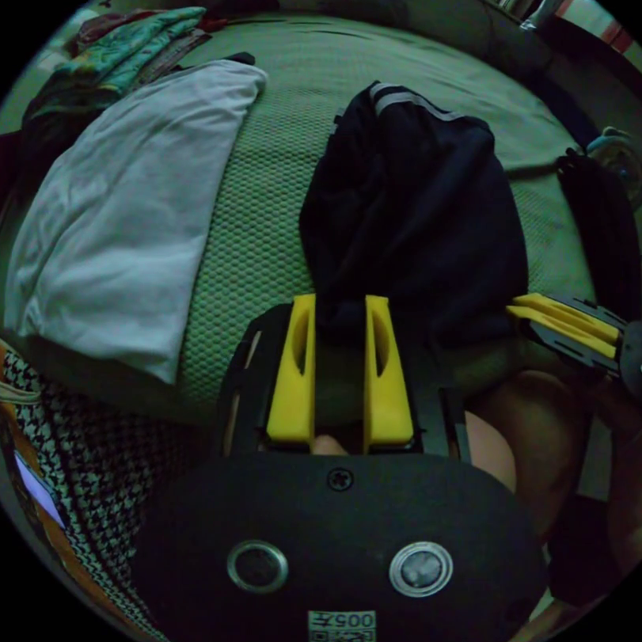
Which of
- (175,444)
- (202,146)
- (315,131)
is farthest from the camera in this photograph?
(175,444)

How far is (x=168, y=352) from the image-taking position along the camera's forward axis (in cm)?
19.6

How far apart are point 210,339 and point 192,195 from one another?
0.167 meters

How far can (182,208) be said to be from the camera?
0.212 metres

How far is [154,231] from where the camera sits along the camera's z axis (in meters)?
0.204

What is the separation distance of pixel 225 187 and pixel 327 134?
0.525 ft

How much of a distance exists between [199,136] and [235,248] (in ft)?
0.544

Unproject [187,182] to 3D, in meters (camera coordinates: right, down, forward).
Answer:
(-0.165, -0.161, 0.208)

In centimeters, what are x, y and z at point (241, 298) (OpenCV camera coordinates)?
(-8.4, -2.3, 22.6)

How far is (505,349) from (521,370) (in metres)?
0.061

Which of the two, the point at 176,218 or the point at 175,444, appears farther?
the point at 175,444

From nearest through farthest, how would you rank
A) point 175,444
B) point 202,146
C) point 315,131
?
1. point 202,146
2. point 315,131
3. point 175,444

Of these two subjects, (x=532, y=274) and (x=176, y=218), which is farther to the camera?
(x=532, y=274)

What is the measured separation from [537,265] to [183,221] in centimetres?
53.2

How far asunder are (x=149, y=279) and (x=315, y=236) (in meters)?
0.190

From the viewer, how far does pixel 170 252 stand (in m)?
0.210

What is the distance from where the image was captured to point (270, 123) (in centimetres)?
23.8

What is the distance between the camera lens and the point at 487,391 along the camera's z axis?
25.7cm

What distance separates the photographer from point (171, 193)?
20.4 centimetres

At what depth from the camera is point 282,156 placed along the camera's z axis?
23.7cm

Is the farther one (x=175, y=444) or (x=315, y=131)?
(x=175, y=444)

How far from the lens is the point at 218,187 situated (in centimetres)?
22.4

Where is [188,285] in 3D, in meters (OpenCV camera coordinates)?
(-0.143, -0.036, 0.213)
